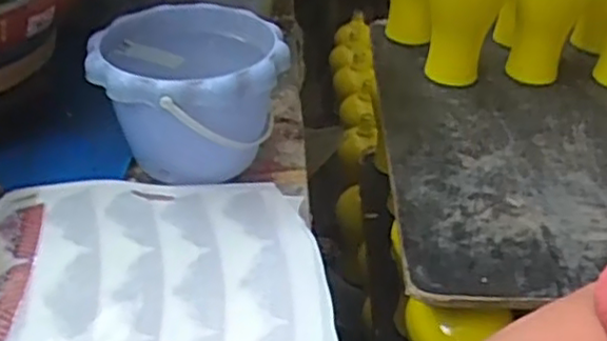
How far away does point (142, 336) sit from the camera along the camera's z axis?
0.487 metres

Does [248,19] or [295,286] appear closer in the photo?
[295,286]

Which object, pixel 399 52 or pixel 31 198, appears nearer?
pixel 31 198

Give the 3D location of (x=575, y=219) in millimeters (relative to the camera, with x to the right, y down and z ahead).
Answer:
(279, 50, 735)

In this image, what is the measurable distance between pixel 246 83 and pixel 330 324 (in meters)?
0.190

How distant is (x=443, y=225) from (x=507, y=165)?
0.157m

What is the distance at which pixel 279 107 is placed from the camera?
2.444 feet

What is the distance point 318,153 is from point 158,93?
1.763 feet

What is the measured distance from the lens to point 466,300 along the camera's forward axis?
2.087ft

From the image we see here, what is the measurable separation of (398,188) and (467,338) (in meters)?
0.172

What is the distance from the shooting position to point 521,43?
3.630 feet

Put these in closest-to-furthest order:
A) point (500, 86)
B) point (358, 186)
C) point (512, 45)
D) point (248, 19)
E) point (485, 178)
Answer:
point (248, 19)
point (485, 178)
point (500, 86)
point (512, 45)
point (358, 186)

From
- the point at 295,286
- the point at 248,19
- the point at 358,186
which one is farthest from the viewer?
the point at 358,186

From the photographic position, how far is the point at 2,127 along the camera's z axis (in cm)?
64.2

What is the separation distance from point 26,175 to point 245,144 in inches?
7.17

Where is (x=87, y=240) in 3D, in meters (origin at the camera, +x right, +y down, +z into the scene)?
(-0.160, 0.052, 0.549)

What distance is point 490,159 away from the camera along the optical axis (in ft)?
2.762

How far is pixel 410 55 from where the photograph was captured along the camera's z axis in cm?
108.2

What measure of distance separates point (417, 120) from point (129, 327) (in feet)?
1.737

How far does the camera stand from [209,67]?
676mm

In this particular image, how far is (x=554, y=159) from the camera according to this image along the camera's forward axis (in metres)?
0.853

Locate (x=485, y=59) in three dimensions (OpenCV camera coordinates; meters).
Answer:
(0.293, -0.179, 1.164)

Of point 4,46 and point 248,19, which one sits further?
point 248,19
